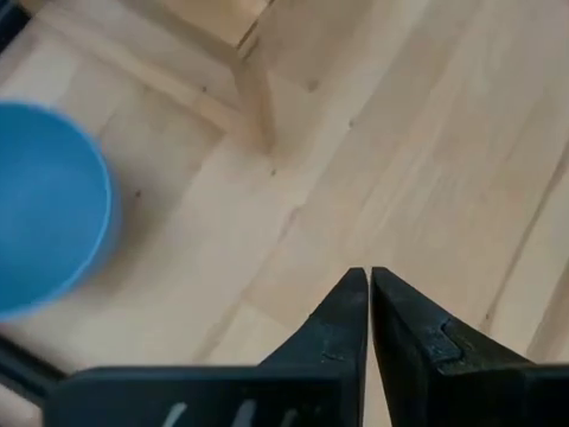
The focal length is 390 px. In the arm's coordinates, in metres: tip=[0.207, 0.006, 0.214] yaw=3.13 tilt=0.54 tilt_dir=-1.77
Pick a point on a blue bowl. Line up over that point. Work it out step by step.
Blue bowl: pixel (38, 212)
Going straight down, the gripper lands at: (321, 286)
Offset right in the picture ~ -0.234 m
Offset up in the picture ~ 0.059 m
Picture right, in the arm's axes = (cos(yaw), sin(yaw)) = (cos(3.13), sin(3.13)) = (-1.000, 0.012)
Picture up, in the arm's axes = (-sin(yaw), cos(yaw)) = (-0.012, -1.000)
Move = offset right * picture right + offset up * picture up = -0.234 * (-1.000, 0.012) + 0.059 * (-0.012, -1.000) = (0.233, -0.062) m
Target = tip + move = (0.207, 0.006) + (0.233, -0.062) = (0.440, -0.056) m
Distance to move = sqrt(0.233**2 + (-0.062)**2) = 0.241 m
Lined up already (within 0.02 m)? 0.241 >= 0.02, so no
